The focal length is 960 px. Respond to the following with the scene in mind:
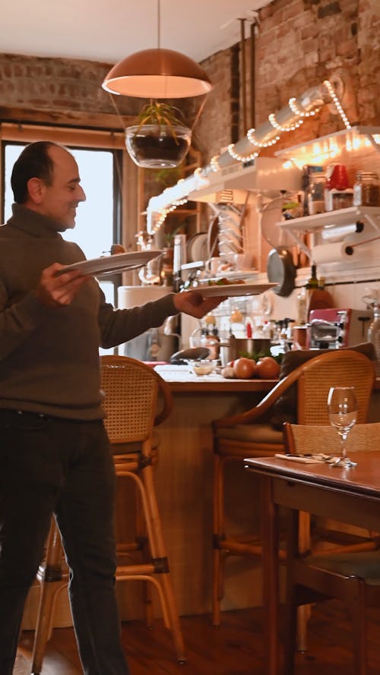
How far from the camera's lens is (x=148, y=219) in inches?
343

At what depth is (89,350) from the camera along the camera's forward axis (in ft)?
8.23

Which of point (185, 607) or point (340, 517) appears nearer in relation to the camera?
point (340, 517)

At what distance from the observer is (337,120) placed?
6.31 meters

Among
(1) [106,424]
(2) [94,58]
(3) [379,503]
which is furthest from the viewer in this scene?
(2) [94,58]

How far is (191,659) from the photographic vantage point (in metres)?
3.44

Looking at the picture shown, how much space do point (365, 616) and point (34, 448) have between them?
0.93 metres

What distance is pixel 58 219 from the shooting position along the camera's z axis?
250 cm

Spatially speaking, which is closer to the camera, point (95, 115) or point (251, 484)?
point (251, 484)

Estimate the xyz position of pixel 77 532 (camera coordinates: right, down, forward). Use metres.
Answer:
(-0.29, 0.51, 2.49)

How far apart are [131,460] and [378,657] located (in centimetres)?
112

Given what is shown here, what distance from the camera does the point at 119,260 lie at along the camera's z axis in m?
2.22

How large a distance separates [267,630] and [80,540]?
2.08 feet

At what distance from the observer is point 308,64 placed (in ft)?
22.0

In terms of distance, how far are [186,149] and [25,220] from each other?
9.12 feet

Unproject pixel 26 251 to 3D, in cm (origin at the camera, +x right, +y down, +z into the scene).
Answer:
(-42, -22, 244)

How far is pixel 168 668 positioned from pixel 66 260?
1611mm

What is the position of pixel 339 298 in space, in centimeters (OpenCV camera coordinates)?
(95, -25, 611)

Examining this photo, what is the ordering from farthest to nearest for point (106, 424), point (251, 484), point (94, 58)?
point (94, 58)
point (251, 484)
point (106, 424)

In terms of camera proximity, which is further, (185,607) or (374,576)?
(185,607)

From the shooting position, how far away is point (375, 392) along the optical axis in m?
4.32

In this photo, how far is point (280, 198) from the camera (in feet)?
22.4

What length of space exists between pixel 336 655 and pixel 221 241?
4812mm
